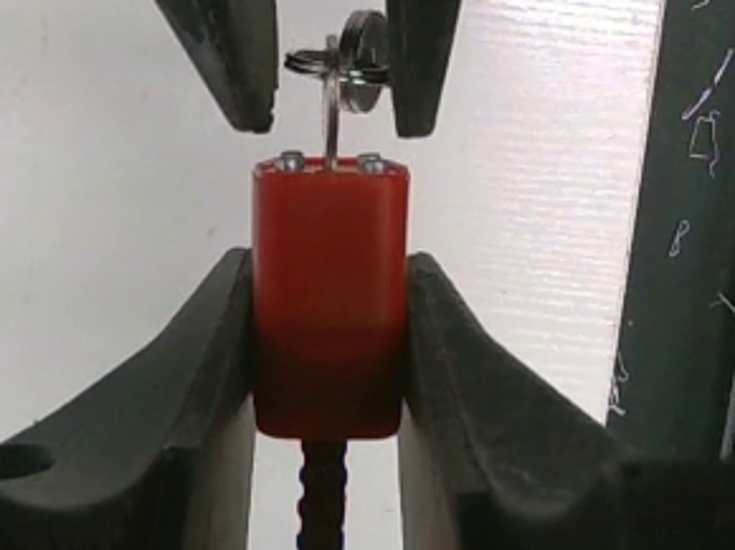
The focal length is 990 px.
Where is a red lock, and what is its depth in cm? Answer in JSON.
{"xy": [330, 224], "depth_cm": 10.9}
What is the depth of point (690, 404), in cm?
32.6
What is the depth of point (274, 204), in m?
0.110
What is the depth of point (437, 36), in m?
0.113
